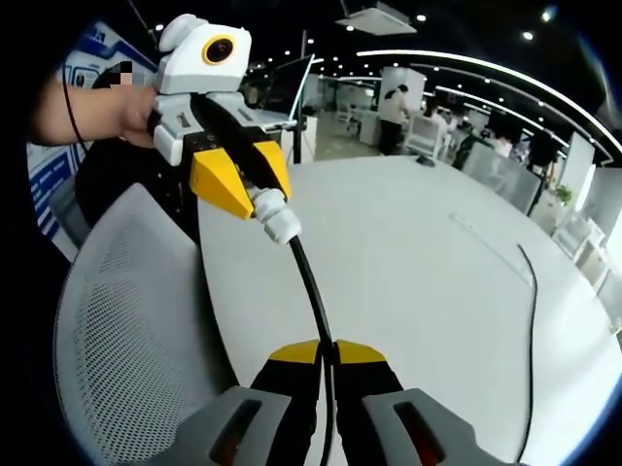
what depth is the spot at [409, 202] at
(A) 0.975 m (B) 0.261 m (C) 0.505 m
(C) 0.505 m
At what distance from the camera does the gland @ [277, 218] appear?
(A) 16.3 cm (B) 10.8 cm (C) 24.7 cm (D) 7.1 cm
(B) 10.8 cm
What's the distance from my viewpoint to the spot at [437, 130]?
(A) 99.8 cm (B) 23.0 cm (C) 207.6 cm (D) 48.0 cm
(C) 207.6 cm
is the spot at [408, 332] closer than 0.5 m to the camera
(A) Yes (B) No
(A) Yes
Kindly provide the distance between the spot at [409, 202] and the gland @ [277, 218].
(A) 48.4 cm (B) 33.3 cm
(A) 48.4 cm
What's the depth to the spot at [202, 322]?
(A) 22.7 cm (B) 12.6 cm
(A) 22.7 cm
